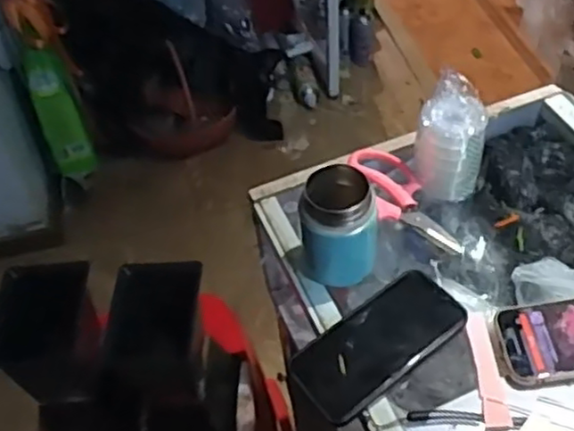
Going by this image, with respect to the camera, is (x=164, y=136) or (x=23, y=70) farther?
(x=164, y=136)

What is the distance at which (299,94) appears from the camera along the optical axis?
191.7cm

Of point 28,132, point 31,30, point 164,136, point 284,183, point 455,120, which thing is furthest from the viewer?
point 164,136

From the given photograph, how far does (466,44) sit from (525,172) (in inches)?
63.87

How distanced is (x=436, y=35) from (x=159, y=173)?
1124mm

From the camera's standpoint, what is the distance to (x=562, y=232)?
674 millimetres

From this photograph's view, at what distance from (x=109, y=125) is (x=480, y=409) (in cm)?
129.6

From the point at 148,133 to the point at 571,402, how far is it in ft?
4.563

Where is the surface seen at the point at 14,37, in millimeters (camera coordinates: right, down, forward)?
(-561, -367, 1462)

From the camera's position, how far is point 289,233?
69.9 cm

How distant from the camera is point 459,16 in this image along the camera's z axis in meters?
2.315

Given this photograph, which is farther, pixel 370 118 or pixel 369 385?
pixel 370 118

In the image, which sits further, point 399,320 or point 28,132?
point 28,132

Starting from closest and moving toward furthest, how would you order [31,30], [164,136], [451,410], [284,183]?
[451,410] → [284,183] → [31,30] → [164,136]

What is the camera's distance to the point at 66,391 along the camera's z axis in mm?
848

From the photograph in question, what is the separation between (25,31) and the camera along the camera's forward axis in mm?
1425

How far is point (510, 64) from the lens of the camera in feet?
7.362

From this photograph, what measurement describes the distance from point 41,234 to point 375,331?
3.837ft

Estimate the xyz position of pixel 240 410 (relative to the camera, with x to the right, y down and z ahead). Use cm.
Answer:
(-6.2, 26.1, 91.3)

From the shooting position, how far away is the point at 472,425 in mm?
545

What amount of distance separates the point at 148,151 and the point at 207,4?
0.444 meters

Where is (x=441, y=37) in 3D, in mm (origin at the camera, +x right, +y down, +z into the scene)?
(523, -602, 2268)

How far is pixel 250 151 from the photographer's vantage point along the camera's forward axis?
1.858 meters
